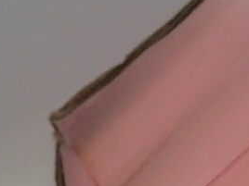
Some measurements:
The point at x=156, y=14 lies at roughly 25.1 centimetres from the camera.
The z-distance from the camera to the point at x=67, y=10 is 24.9 centimetres.
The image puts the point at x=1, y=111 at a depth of 23.0 centimetres.
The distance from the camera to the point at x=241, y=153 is 22.2 centimetres.
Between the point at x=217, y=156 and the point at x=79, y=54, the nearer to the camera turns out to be the point at x=217, y=156.
